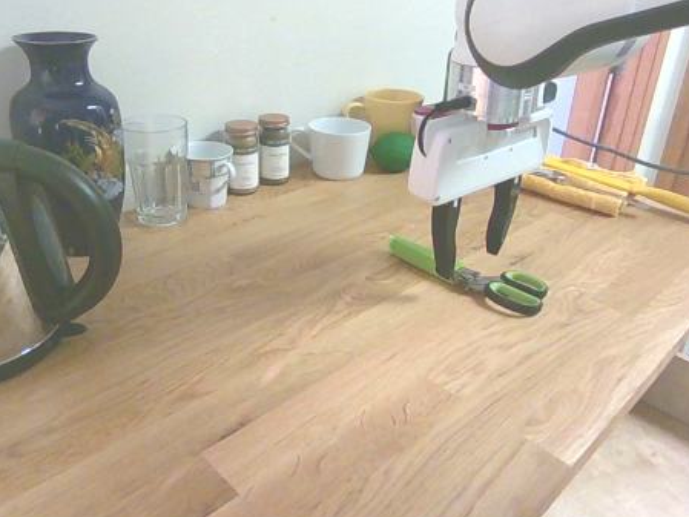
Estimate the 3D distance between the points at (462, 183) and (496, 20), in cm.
19.1
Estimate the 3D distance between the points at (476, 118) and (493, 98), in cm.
2.5
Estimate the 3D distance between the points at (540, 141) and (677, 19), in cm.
29.9
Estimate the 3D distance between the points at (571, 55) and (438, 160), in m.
0.164
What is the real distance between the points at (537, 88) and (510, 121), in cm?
4.1
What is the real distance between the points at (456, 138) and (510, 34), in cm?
14.4
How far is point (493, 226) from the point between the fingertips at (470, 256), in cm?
4.8
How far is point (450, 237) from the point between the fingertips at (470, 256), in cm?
7.3
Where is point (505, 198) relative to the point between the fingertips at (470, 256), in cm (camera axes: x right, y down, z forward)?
3.8, -6.6, -0.9
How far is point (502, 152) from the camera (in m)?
0.617
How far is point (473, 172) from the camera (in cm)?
59.3
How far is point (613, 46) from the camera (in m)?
0.464
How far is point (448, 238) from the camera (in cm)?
61.9
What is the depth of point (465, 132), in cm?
56.3
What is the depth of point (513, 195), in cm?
67.4
